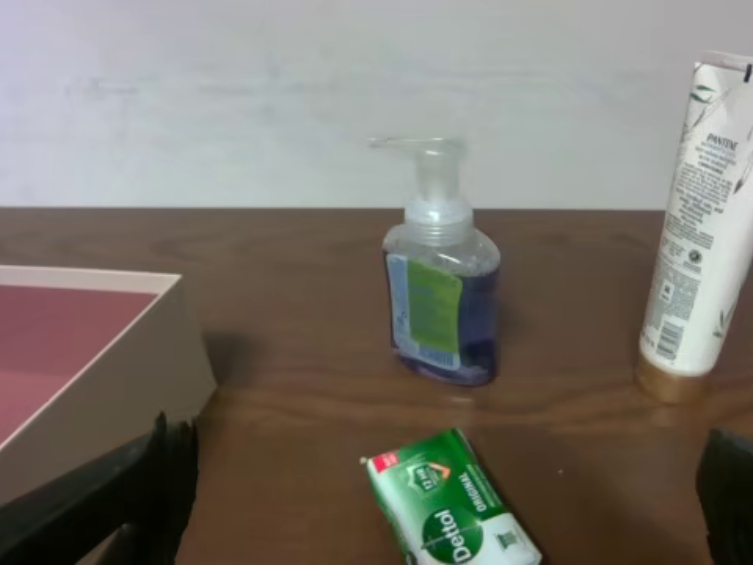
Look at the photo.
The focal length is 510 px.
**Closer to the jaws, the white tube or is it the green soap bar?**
The green soap bar.

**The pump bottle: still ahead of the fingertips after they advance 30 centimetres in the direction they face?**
Nope.

